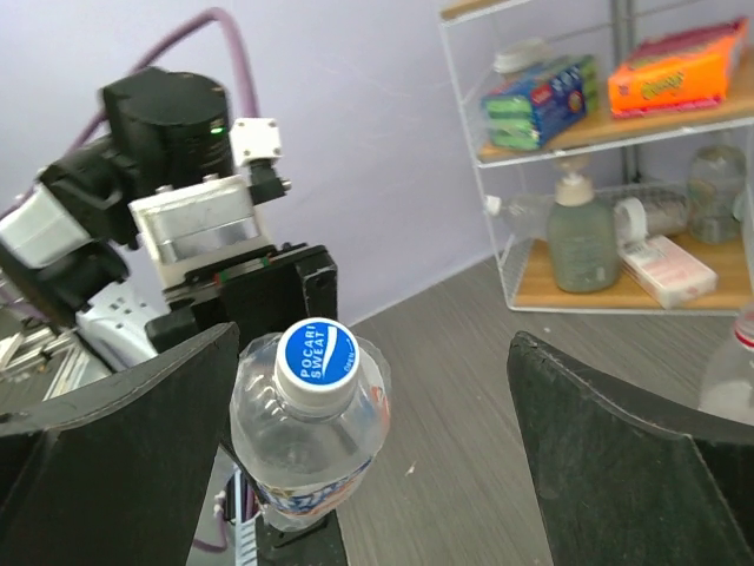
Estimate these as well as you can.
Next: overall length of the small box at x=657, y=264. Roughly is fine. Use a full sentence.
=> At its longest, the small box at x=657, y=264 measures roughly 11 centimetres.
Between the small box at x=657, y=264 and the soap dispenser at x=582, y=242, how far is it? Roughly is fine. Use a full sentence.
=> From the soap dispenser at x=582, y=242 to the small box at x=657, y=264 it is 11 centimetres.
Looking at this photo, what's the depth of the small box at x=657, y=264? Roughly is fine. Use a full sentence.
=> In this image, the depth of the small box at x=657, y=264 is roughly 61 centimetres.
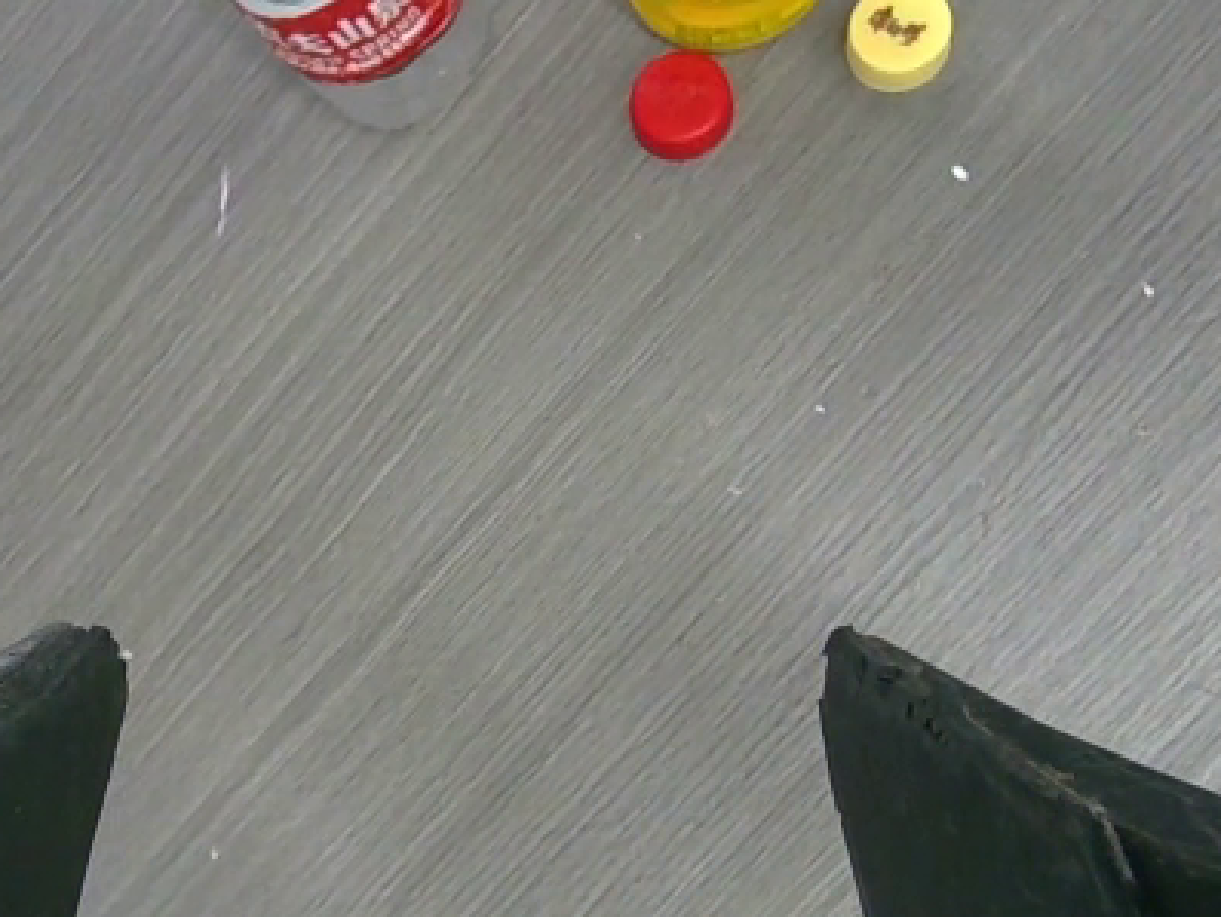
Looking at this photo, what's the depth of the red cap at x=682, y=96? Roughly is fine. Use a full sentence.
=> In this image, the depth of the red cap at x=682, y=96 is roughly 36 centimetres.
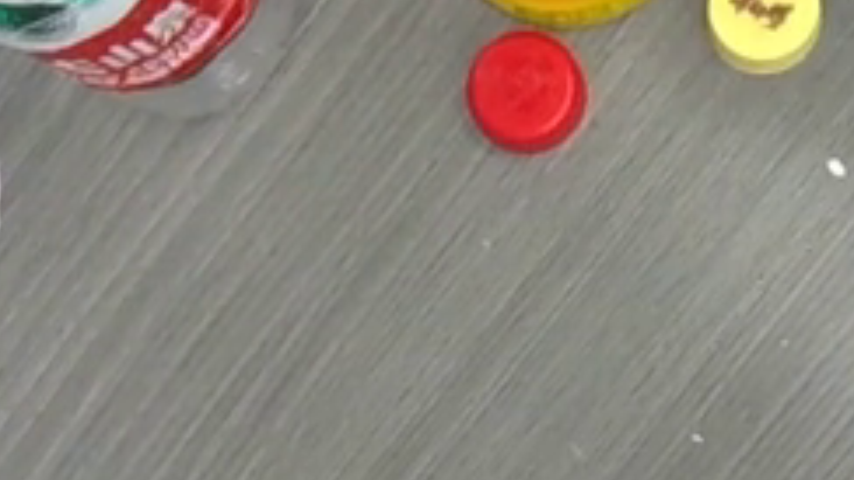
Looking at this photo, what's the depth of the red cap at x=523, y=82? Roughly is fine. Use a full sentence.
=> In this image, the depth of the red cap at x=523, y=82 is roughly 36 centimetres.
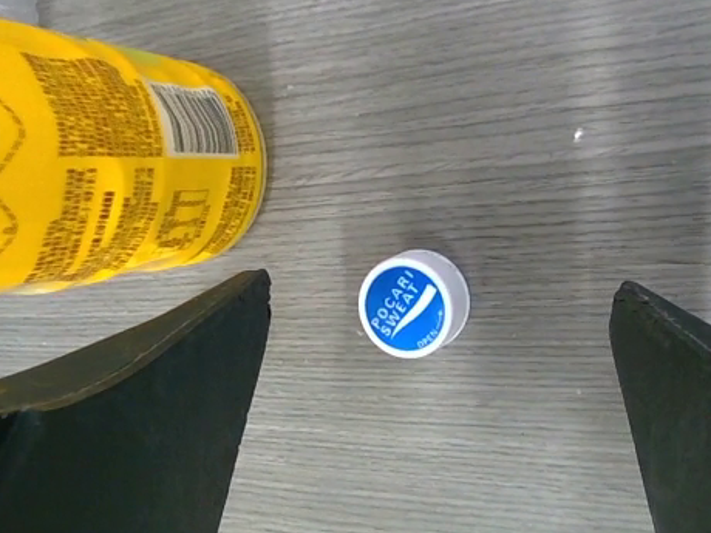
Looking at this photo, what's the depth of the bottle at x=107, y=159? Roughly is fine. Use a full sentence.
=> In this image, the depth of the bottle at x=107, y=159 is roughly 14 centimetres.
